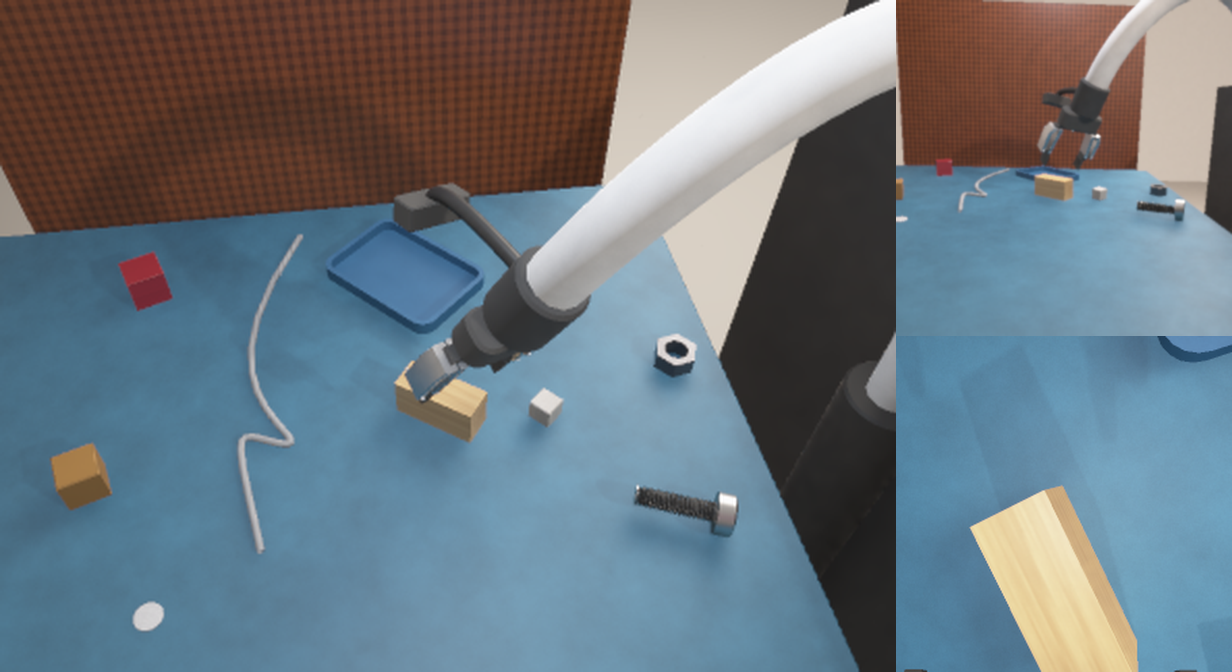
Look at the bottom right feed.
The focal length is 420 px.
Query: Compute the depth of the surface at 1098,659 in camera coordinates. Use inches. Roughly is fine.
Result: About 6 in
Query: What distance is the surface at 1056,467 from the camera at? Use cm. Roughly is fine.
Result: About 20 cm
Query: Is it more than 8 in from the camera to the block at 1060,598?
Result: No
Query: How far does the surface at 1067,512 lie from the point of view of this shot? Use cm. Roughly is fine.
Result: About 18 cm
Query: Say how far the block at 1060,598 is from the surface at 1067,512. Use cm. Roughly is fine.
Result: About 4 cm
